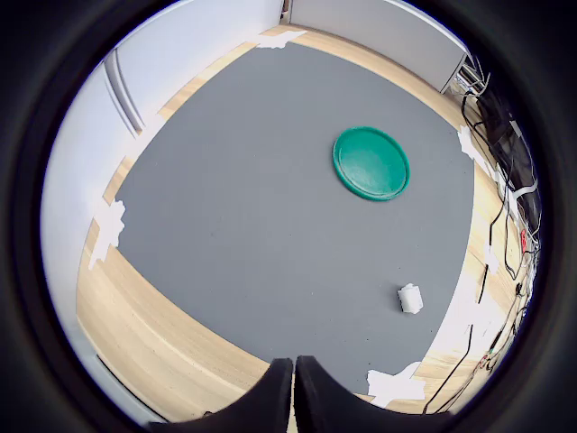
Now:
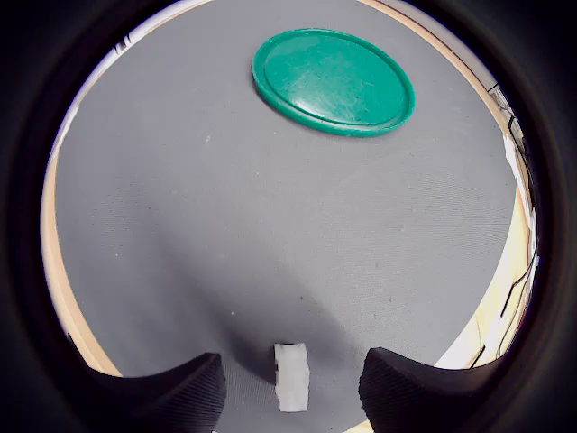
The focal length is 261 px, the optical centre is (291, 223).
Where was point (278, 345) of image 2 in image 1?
[399, 291]
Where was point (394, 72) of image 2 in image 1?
[394, 147]
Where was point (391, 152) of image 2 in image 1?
[407, 197]
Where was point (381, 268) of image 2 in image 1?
[420, 245]
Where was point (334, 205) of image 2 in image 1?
[397, 229]
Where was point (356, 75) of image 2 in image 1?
[381, 161]
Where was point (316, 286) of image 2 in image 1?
[403, 261]
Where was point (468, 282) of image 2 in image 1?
[456, 236]
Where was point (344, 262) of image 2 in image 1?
[408, 249]
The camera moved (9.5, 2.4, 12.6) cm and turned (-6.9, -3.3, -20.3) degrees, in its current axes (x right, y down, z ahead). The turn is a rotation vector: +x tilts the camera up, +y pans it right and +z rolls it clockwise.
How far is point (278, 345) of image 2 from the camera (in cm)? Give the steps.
In image 1: (399, 291)
Lens distortion: too large to triangulate
Estimated depth ≈ 9.0 cm
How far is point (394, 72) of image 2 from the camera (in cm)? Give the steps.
In image 1: (394, 147)
Lens distortion: too large to triangulate
Estimated depth ≈ 10.7 cm
